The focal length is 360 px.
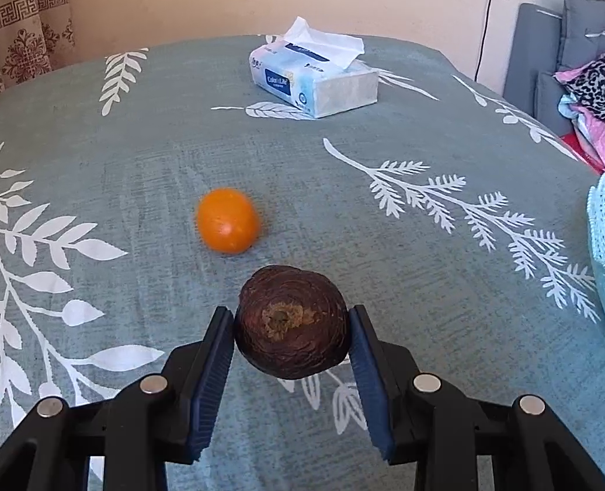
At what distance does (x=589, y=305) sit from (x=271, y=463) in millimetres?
233

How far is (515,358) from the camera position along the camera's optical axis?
0.173m

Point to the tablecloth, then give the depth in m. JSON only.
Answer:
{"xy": [59, 165], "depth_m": 0.275}

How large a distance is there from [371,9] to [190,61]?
2.966 feet

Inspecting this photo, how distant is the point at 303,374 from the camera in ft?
0.387

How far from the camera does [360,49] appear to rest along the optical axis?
32.8cm

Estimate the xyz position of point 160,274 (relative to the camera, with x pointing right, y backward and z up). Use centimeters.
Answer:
(-8.6, -20.6, -1.8)

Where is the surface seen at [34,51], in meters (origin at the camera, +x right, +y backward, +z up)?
(-0.562, -0.513, 0.399)

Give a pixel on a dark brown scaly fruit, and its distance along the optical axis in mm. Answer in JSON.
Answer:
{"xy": [290, 328], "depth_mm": 116}

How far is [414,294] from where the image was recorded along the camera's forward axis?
0.206 metres

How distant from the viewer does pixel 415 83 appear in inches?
17.20

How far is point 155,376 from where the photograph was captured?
0.266 feet

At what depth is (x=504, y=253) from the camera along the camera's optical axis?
232 millimetres

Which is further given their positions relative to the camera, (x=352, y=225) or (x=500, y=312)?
(x=352, y=225)

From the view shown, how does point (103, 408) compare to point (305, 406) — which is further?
point (305, 406)

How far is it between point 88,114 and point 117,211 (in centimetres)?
20.0

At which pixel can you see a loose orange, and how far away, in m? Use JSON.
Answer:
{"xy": [229, 220], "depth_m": 0.206}

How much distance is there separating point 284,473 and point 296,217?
164mm

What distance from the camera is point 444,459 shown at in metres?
0.057
